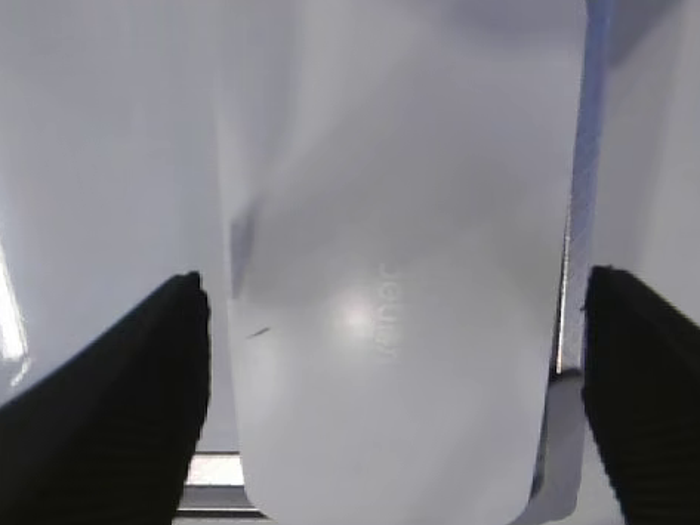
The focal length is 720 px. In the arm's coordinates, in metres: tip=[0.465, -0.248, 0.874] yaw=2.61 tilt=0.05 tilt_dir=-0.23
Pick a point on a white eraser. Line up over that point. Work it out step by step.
White eraser: pixel (397, 209)
Where the gripper would land: (395, 274)
Gap right in the image ~ 0.000 m
Gap up in the image ~ 0.013 m
Image right, in the arm's axes = (cos(yaw), sin(yaw)) = (cos(2.61), sin(2.61)) = (-0.862, 0.507)
Image up, in the arm's axes = (-sin(yaw), cos(yaw)) = (-0.507, -0.862)
Move = gap right * image right + gap up * image up = 0.000 * (-0.862, 0.507) + 0.013 * (-0.507, -0.862) = (-0.007, -0.011) m
Goal = tip + move = (0.465, -0.248) + (-0.007, -0.011) = (0.458, -0.259) m
Distance to move = sqrt((-0.007)**2 + (-0.011)**2) = 0.013 m
Lined up before the move (within 0.02 m)? 0.013 < 0.02, so yes
